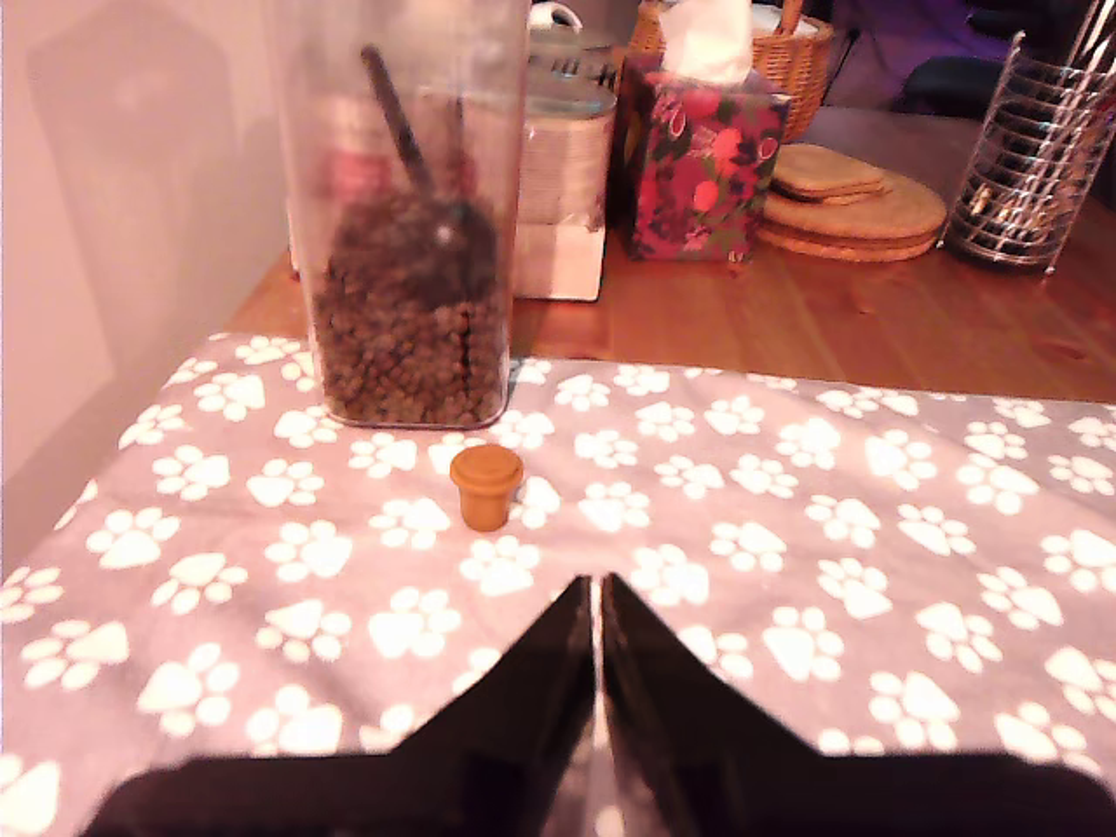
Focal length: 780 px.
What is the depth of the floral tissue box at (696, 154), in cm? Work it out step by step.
Actual size ≈ 12.0 cm
Edge pixels: (681, 258), (707, 84)
Size in pixels = sqrt((707 - 681)^2 + (258 - 84)^2) = 176 px
Depth = focal length * actual size / size in pixels = 780 * 12.0 / 176 = 53.2 cm
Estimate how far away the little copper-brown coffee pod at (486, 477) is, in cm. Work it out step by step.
Actual size ≈ 3.6 cm
Edge pixels: (486, 445), (486, 530)
Size in pixels = 530 - 445 = 85 px
Depth = focal length * actual size / size in pixels = 780 * 3.6 / 85 = 33.0 cm
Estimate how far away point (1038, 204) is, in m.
0.590
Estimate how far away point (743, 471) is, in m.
0.386
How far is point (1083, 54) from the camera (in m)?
0.542
